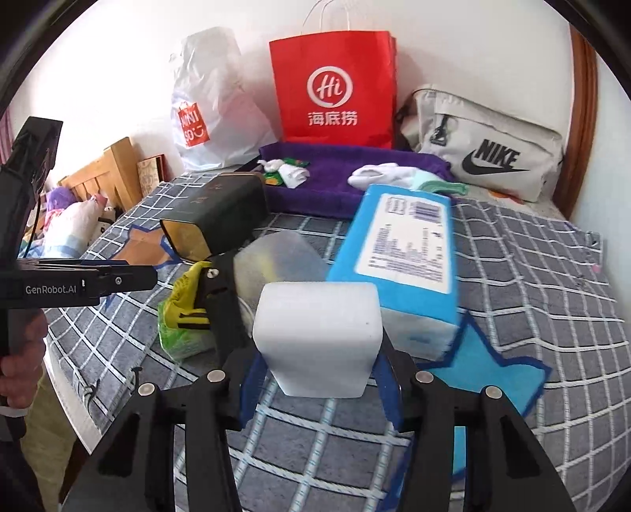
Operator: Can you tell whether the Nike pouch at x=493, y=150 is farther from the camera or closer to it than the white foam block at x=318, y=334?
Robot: farther
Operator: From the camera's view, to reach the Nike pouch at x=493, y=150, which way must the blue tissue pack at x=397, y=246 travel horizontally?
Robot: right
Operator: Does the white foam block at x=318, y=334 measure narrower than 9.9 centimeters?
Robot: yes
